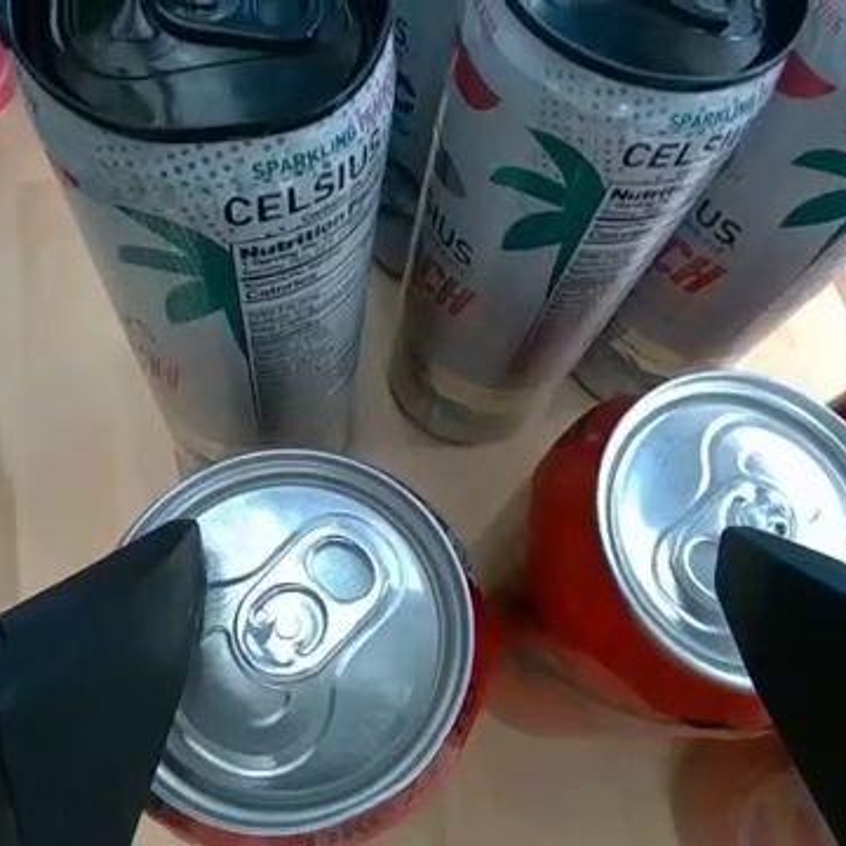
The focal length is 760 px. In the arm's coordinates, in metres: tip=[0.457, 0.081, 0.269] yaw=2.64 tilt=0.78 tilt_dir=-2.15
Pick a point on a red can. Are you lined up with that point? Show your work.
Red can: at (311, 635)
Spot straight below the gripper: (470, 566)
Gap right in the picture ≈ -0.024 m
Gap up in the picture ≈ -0.011 m
Picture right, in the arm's axes = (cos(yaw), sin(yaw)) = (cos(2.64), sin(2.64)) = (-0.877, 0.481)
Picture up, in the arm's axes = (-sin(yaw), cos(yaw)) = (-0.481, -0.877)
Move = gap right × picture right + gap up × picture up = -0.024 × (-0.877, 0.481) + (-0.011) × (-0.481, -0.877) = (0.026, -0.002) m
Goal = tip + move = (0.457, 0.081) + (0.026, -0.002) = (0.483, 0.079) m
Distance to move = √(0.026² + (-0.002)²) = 0.026 m
Lined up (within 0.02 m)? 0.026 ≥ 0.02, so no
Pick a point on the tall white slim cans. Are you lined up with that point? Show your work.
Tall white slim cans: at (229, 224)
Spot straight below the gripper: (470, 566)
Gap right in the picture ≈ -0.038 m
Gap up in the picture ≈ 0.044 m
Picture right, in the arm's axes = (cos(yaw), sin(yaw)) = (cos(2.64), sin(2.64)) = (-0.877, 0.481)
Picture up, in the arm's axes = (-sin(yaw), cos(yaw)) = (-0.481, -0.877)
Move = gap right × picture right + gap up × picture up = -0.038 × (-0.877, 0.481) + 0.044 × (-0.481, -0.877) = (0.012, -0.057) m
Goal = tip + move = (0.457, 0.081) + (0.012, -0.057) = (0.469, 0.024) m
Distance to move = √(0.012² + (-0.057)²) = 0.058 m
Lined up (within 0.02 m)? 0.058 ≥ 0.02, so no
